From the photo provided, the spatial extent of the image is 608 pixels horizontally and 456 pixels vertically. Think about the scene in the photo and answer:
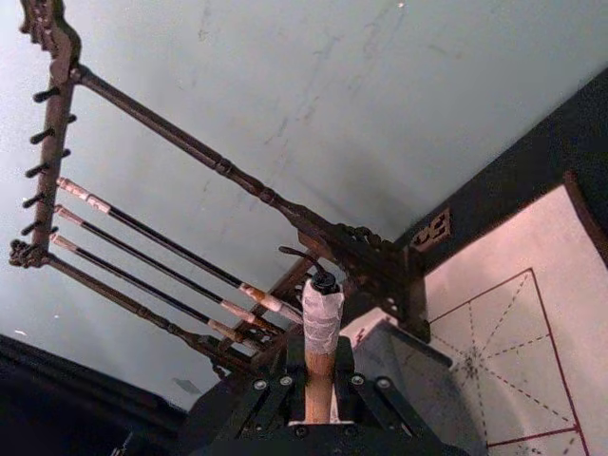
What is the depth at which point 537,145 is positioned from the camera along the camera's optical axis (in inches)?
11.88

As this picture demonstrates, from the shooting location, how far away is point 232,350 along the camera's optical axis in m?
0.456

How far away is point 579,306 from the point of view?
19.8 centimetres

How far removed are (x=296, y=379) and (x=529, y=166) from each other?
25.9 centimetres

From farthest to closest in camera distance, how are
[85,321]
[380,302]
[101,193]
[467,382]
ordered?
1. [85,321]
2. [101,193]
3. [380,302]
4. [467,382]

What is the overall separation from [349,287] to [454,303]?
0.091 metres

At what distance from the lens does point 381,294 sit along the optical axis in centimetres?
30.2

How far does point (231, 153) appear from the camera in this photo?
0.416m

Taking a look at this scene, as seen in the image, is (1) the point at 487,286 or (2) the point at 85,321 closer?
(1) the point at 487,286

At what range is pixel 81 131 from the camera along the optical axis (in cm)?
44.2

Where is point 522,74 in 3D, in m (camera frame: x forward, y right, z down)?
(0.301, 0.179, -0.125)

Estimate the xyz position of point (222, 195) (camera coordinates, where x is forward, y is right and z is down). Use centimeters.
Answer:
(46.0, -9.7, -4.1)

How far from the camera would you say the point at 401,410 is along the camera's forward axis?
0.133 metres

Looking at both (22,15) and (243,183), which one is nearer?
(243,183)

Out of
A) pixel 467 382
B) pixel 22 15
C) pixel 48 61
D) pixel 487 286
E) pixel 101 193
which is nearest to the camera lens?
pixel 467 382

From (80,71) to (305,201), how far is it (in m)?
0.252

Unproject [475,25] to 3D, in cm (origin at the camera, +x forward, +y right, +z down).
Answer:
(28.6, 13.4, -15.7)

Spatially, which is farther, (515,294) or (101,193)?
(101,193)

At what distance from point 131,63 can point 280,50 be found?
0.513 ft

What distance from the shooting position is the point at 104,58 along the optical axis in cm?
37.4

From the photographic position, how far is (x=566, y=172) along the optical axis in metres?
0.254

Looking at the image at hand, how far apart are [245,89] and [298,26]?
80 mm
